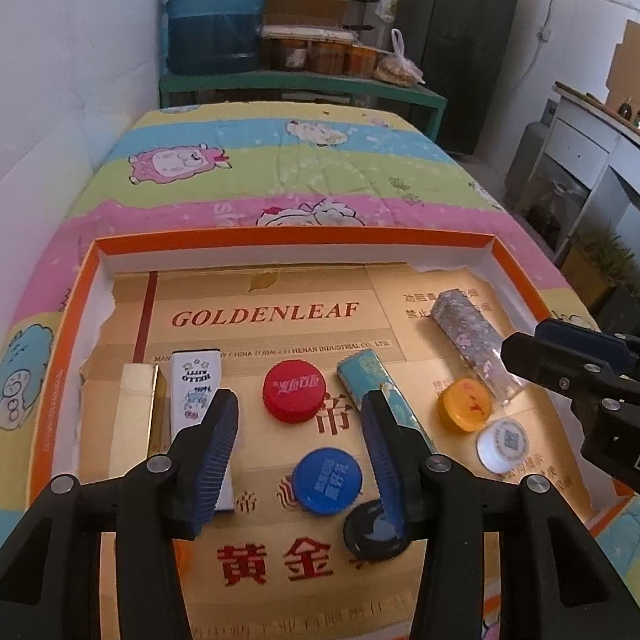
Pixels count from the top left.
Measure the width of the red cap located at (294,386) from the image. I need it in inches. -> 1.2 in
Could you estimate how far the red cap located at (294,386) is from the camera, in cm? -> 15.7 cm
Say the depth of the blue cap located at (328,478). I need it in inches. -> 5.1 in
